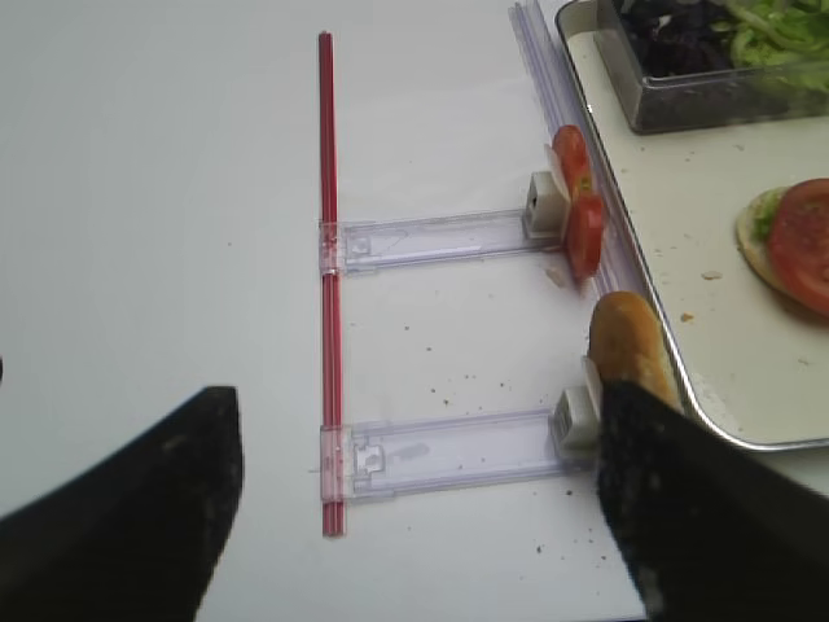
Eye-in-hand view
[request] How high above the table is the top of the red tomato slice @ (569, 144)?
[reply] 6.2 centimetres
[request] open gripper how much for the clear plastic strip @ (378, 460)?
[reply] 3.5 centimetres
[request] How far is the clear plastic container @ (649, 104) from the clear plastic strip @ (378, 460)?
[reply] 29.1 centimetres
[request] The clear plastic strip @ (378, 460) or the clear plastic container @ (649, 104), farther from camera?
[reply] the clear plastic container
